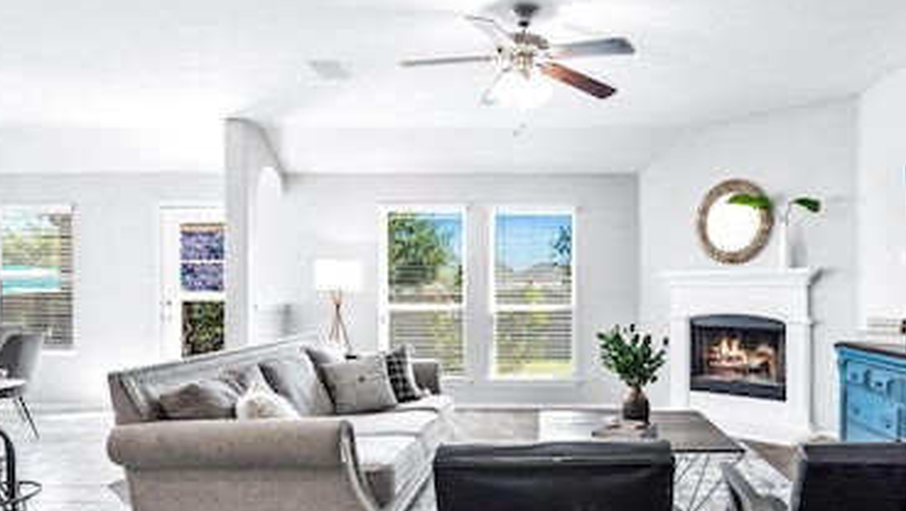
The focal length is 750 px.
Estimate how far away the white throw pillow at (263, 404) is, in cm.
329.2
